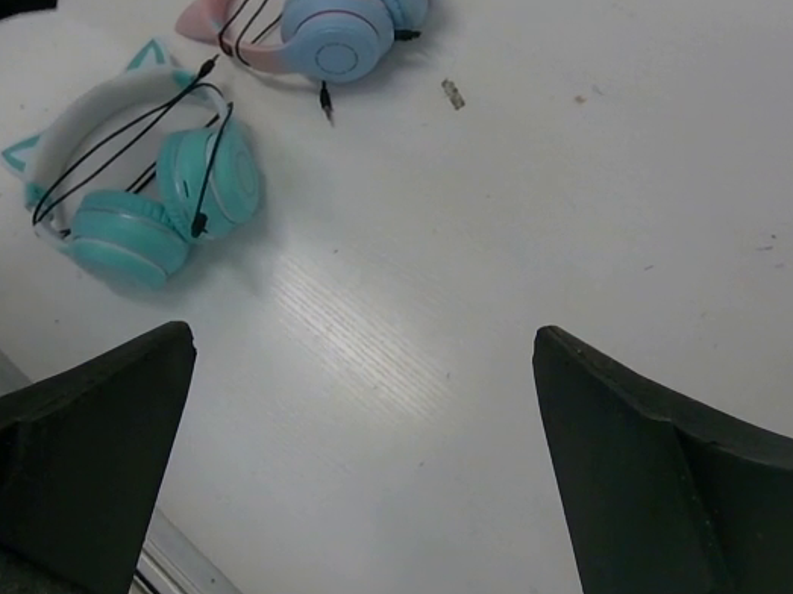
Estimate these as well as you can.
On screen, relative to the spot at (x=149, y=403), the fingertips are higher.
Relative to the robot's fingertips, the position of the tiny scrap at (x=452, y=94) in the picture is higher.
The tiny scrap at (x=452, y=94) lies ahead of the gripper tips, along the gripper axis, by 34.0 cm.
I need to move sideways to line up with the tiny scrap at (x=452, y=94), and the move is 6.0 cm to the right.
